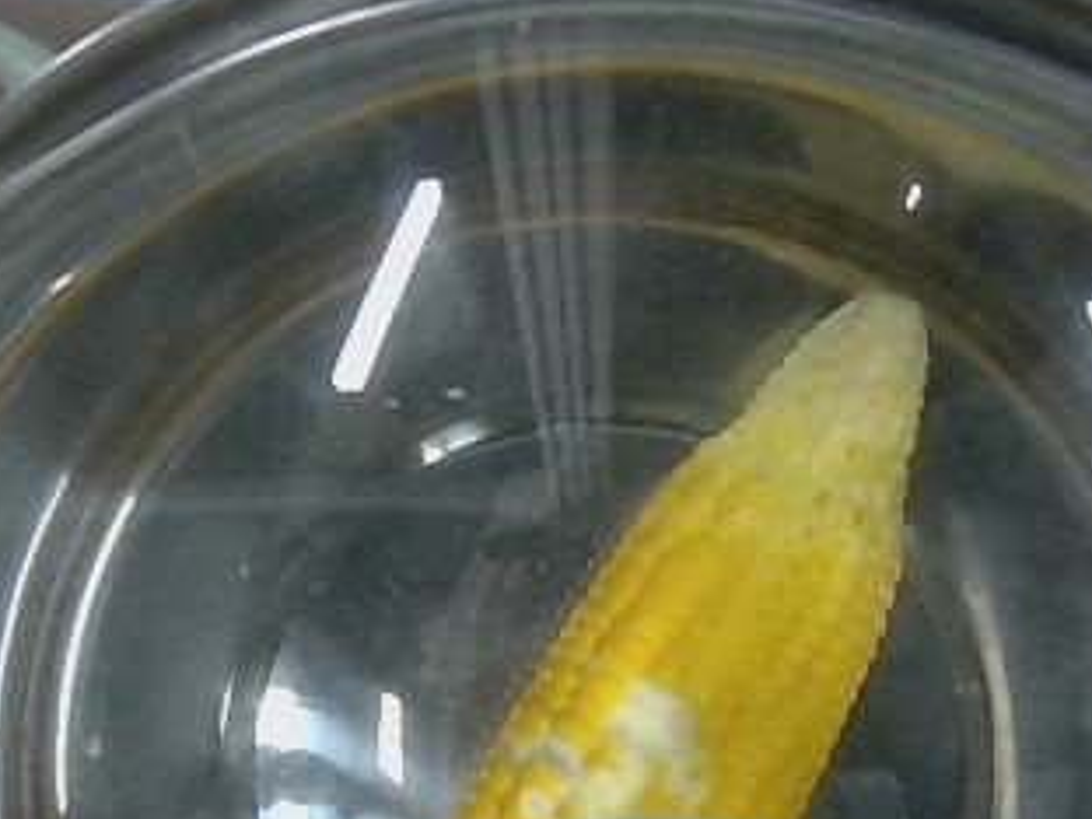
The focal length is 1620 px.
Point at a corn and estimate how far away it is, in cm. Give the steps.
Location: (691, 691)
Edges: (600, 569), (842, 716)
Apparent size = sqrt((842 - 600)^2 + (716 - 569)^2) = 283 px
Real size ≈ 4.1 cm
Distance = focal length * real size / apparent size = 1620 * 4.1 / 283 = 23.5 cm
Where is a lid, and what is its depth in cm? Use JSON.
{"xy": [99, 621], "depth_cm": 25.0}
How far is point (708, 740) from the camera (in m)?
0.228
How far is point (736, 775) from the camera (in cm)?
22.9
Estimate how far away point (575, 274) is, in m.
0.244
